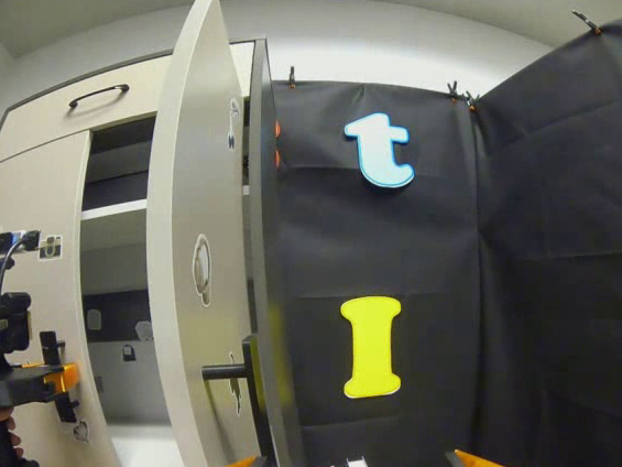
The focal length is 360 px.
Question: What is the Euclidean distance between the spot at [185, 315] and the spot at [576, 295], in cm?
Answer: My estimate is 78.7 centimetres.

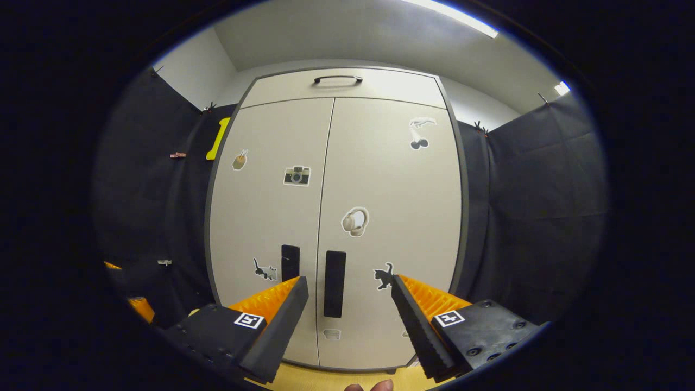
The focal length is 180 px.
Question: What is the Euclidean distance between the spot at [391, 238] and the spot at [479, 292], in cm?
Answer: My estimate is 92.5 centimetres.

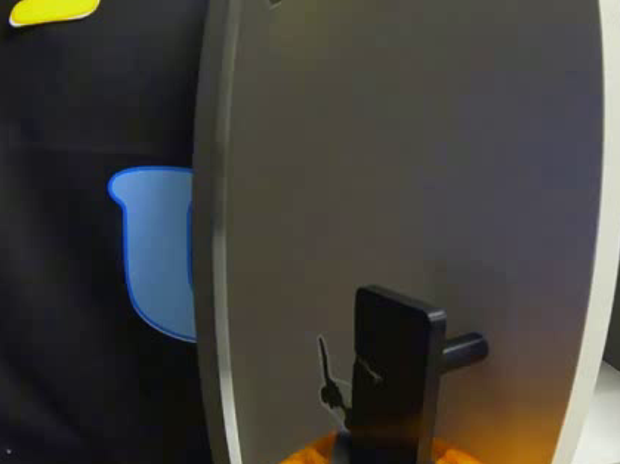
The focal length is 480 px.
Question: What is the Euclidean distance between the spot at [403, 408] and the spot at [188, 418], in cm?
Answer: My estimate is 42.2 centimetres.

